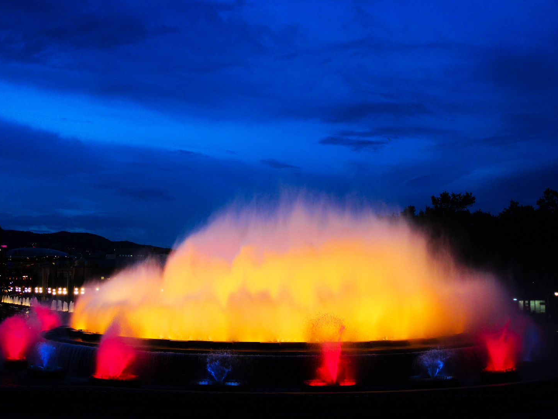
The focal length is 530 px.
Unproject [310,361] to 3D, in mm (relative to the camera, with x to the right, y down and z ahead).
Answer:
(927, 4460, 15472)

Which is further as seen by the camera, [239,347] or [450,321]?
[450,321]

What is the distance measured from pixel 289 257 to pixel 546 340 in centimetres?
1396

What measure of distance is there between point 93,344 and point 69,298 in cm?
5935

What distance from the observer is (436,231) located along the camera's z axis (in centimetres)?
4977

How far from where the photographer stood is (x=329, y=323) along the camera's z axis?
2031cm

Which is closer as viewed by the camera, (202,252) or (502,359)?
(502,359)

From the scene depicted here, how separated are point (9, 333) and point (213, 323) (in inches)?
331

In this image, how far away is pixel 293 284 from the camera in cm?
2463

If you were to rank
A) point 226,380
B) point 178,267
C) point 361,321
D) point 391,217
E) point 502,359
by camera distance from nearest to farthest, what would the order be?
point 226,380
point 502,359
point 361,321
point 178,267
point 391,217

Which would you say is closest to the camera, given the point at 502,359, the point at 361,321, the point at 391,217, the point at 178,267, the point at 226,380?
the point at 226,380

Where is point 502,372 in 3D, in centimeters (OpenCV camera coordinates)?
(682, 497, 1616)

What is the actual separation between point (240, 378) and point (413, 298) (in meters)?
11.4

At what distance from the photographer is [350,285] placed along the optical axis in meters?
24.5

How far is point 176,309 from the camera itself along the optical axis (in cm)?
2158

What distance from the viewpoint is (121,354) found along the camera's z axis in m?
16.4

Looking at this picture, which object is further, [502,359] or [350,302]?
[350,302]

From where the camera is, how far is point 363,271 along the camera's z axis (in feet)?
83.8

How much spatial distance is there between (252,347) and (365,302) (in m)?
7.48

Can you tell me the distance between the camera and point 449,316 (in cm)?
2496

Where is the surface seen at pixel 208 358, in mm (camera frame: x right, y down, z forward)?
(-2099, 4447, 15671)

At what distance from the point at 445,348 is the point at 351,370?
355 centimetres

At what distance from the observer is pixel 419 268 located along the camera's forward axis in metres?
28.7
